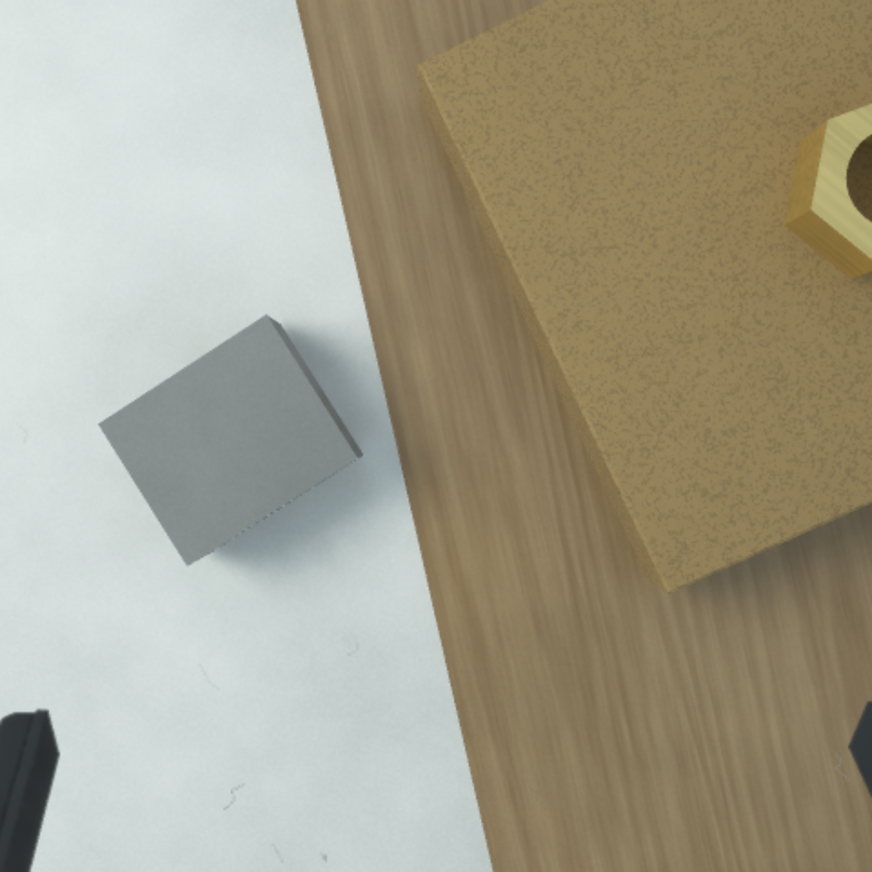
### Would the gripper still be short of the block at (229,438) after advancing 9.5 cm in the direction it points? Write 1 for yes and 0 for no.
1

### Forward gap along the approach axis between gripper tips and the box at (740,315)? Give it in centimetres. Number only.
13

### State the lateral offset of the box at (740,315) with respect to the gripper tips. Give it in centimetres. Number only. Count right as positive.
+8

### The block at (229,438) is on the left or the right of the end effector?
left

